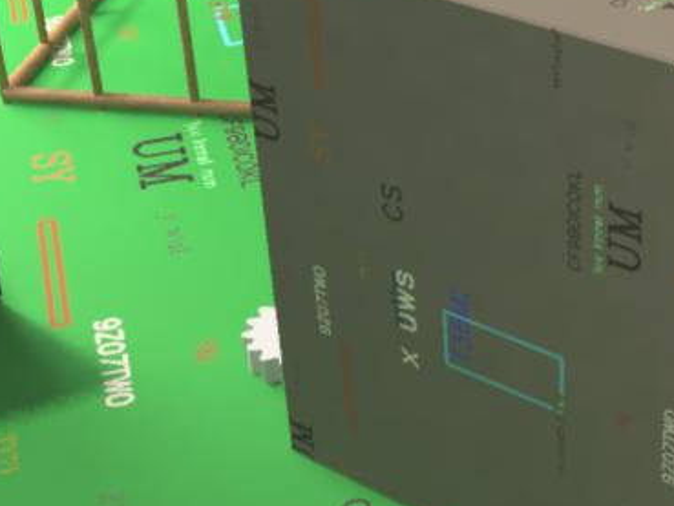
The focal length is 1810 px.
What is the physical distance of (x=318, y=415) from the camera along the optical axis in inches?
23.93

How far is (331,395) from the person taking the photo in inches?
23.53

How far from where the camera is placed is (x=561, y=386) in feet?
1.707

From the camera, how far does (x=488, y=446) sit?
0.555 metres

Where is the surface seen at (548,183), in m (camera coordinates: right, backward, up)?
(0.057, -0.487, 0.019)

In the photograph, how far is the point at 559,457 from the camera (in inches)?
21.07

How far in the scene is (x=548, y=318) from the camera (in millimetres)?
511

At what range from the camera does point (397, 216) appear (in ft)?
1.752

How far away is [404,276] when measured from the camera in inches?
21.44

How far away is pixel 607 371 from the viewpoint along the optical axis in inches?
19.87
